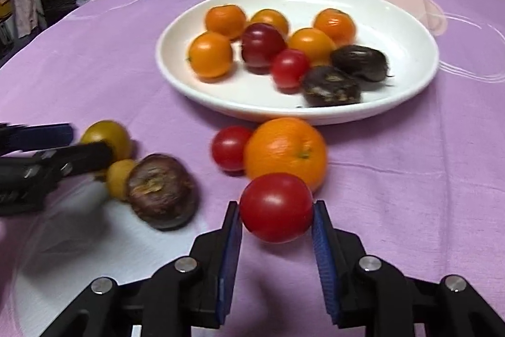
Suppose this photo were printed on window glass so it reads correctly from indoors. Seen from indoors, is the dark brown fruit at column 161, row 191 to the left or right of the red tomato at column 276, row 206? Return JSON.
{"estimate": "left"}
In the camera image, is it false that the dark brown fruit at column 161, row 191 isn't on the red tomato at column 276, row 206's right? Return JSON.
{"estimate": "no"}
